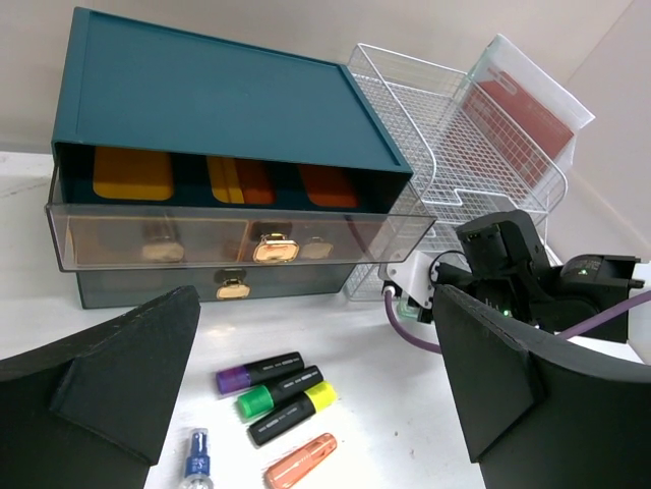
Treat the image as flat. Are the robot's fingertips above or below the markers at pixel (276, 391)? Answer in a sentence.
In the image, the robot's fingertips are above the markers at pixel (276, 391).
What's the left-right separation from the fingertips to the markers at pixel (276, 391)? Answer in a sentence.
With respect to the gripper tips, the lateral displacement of the markers at pixel (276, 391) is 2.1 inches to the left.
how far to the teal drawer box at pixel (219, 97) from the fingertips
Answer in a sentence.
The straight-line distance between the gripper tips and the teal drawer box at pixel (219, 97) is 12.5 inches.
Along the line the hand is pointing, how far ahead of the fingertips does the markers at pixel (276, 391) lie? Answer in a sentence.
The along-axis distance from the fingertips to the markers at pixel (276, 391) works out to 3.0 inches.
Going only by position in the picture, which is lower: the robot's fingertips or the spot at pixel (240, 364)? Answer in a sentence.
The spot at pixel (240, 364) is lower in the picture.
